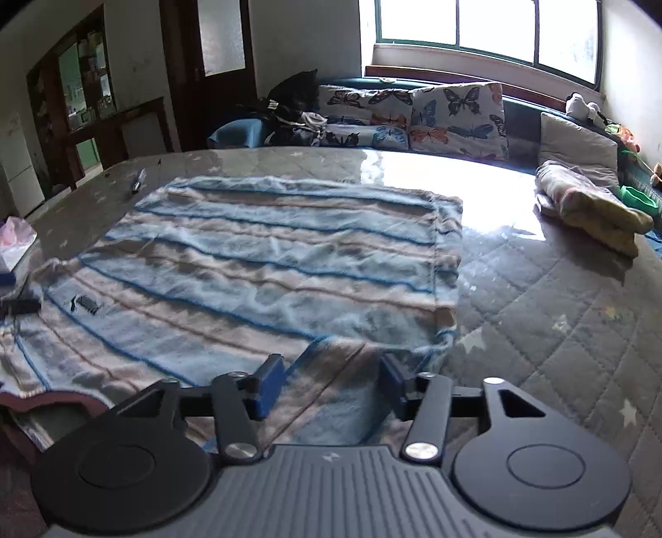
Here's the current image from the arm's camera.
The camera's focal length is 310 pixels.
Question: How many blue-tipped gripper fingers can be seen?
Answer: Two

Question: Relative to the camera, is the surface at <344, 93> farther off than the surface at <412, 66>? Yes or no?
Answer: no

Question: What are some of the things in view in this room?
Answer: Cloth, cushions, sofa, window, door, mirror, green bowl

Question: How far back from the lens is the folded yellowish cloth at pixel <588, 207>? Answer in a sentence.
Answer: From the viewpoint of this photo, the folded yellowish cloth at pixel <588, 207> is 10.8 in away.

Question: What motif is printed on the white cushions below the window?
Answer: Butterflies

